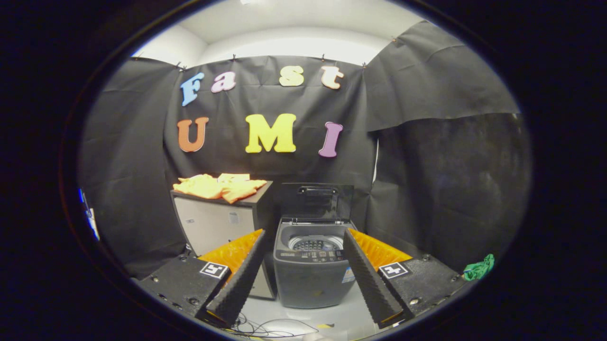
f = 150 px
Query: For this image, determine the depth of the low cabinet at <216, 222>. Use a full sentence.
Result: The camera is separated from the low cabinet at <216, 222> by 46.0 centimeters.
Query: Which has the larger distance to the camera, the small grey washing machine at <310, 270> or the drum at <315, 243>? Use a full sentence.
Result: Between the drum at <315, 243> and the small grey washing machine at <310, 270>, the one that lies farther from the camera is the drum.
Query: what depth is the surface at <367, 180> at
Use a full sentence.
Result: The surface at <367, 180> is at a depth of 109.1 centimeters.
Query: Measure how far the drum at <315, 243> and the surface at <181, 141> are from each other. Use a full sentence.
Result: The surface at <181, 141> lies at a distance from the drum at <315, 243> of about 134.8 centimeters.
